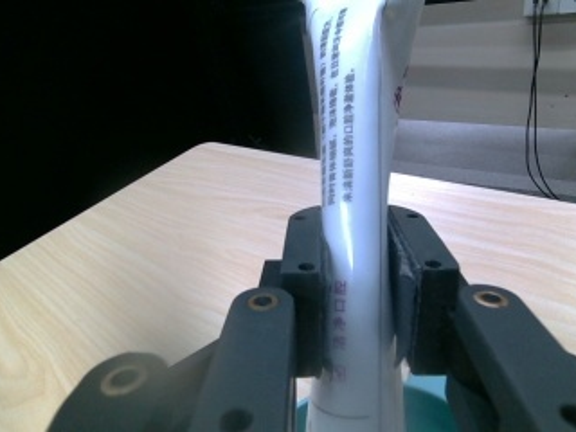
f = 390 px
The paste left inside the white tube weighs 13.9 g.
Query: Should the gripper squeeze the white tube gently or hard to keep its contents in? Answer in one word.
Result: Gently
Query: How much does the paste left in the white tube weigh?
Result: The paste left in the tube weighs 13.9 g.
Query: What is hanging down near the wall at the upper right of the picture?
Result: Thin dark cables are hanging there.
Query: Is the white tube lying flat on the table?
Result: No, it is held upright between the gripper's jaws.
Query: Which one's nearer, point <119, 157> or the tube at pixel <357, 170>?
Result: The tube at pixel <357, 170>
